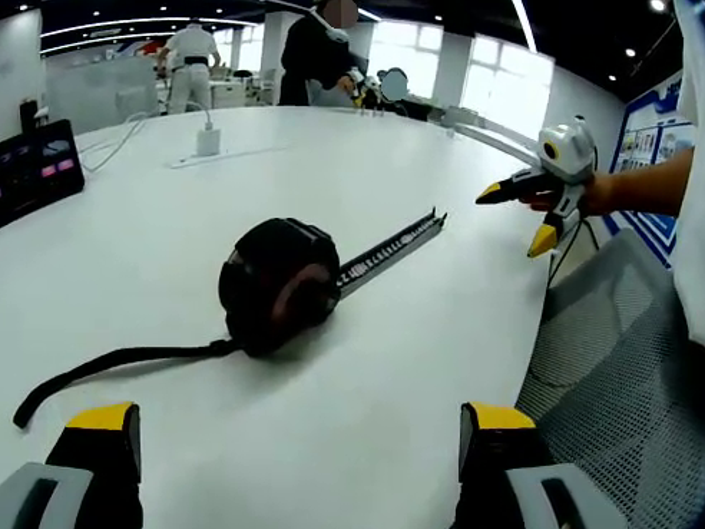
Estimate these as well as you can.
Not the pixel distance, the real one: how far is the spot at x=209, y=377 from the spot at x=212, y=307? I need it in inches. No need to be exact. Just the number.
3
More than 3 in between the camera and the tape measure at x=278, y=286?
Yes.
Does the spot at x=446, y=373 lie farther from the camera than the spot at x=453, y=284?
No.
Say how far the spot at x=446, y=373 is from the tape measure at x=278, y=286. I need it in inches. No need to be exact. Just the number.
6
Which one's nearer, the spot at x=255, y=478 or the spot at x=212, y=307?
spot at x=255, y=478
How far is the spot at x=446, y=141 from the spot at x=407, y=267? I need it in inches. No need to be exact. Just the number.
46
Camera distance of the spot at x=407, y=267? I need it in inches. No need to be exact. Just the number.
13
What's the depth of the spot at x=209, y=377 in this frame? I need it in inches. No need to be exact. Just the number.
7
